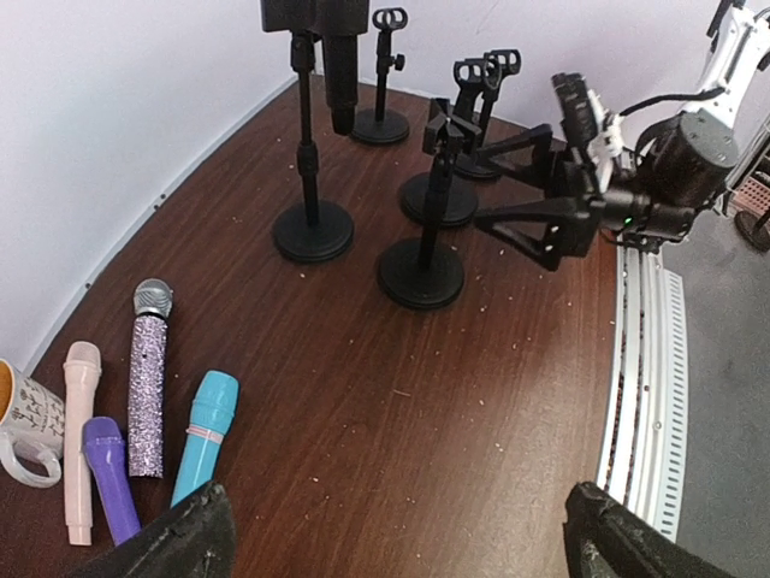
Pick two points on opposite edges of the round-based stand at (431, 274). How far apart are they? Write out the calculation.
Physical size ≈ 10.7 cm
Edges: (378, 274), (463, 274)
Size in the image = 463 - 378 = 85 px
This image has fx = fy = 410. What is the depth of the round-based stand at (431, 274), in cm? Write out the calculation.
Distance from the camera = focal length * physical size / size in the image = 410 * 10.7 / 85 = 51.6 cm
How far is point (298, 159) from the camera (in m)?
0.430
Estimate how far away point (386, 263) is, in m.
0.509
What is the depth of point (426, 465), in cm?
38.9
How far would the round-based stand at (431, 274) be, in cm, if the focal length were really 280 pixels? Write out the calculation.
Distance from the camera = focal length * physical size / size in the image = 280 * 10.7 / 85 = 35.2 cm
